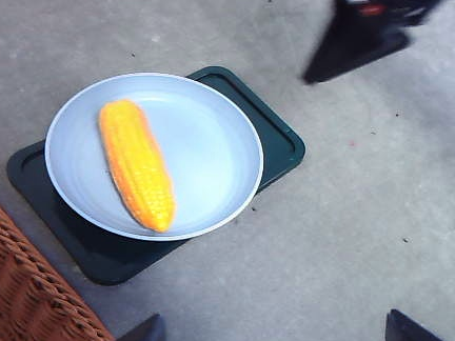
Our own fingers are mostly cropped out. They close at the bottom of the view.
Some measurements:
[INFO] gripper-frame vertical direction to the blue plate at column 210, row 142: Down.
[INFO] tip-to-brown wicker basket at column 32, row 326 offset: Left 7.2in / down 5.3in / forward 7.9in.
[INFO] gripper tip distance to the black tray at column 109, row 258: 13.1in.
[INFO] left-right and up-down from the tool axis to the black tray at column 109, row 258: Left 5.9in / down 4.6in.
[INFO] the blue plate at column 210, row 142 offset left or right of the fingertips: Left 2.9in.
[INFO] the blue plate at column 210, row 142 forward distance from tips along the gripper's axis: 16.0in.
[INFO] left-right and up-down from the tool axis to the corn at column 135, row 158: Left 5.3in / down 1.5in.
